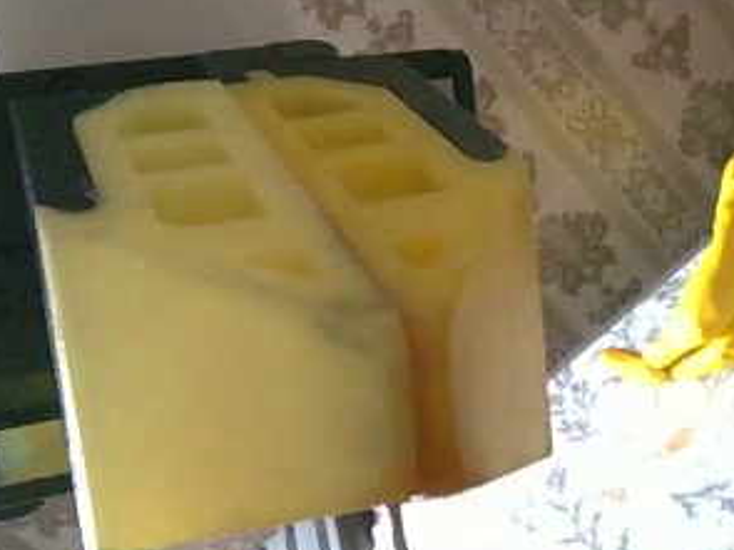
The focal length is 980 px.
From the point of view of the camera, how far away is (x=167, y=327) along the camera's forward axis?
8.0cm

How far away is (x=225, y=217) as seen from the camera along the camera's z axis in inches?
3.54

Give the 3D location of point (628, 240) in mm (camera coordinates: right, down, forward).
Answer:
(196, -26, 732)

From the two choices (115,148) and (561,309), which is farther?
(561,309)

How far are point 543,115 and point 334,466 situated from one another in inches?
25.05

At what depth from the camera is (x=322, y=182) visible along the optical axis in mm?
97

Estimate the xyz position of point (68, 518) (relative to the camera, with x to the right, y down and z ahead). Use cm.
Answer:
(-23.1, 18.8, 74.6)

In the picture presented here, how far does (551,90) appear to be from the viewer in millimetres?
682

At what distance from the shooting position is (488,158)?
10.4 centimetres

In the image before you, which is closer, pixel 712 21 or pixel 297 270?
pixel 297 270

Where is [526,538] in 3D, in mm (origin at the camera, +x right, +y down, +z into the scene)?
(94, 156, 579)

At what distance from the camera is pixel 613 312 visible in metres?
0.753

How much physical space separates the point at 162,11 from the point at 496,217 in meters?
0.074

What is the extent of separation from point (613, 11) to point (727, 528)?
0.358 meters

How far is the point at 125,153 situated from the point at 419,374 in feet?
0.142

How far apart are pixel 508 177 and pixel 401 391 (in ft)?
0.107

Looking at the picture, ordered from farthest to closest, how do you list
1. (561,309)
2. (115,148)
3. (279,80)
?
(561,309), (279,80), (115,148)

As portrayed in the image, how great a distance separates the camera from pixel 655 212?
727 millimetres

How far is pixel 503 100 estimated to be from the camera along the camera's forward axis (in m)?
0.679

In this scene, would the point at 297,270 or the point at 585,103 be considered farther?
the point at 585,103

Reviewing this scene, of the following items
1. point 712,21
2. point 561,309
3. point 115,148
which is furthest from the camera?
point 561,309

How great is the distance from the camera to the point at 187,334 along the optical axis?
0.261ft

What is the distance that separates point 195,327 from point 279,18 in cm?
8.3
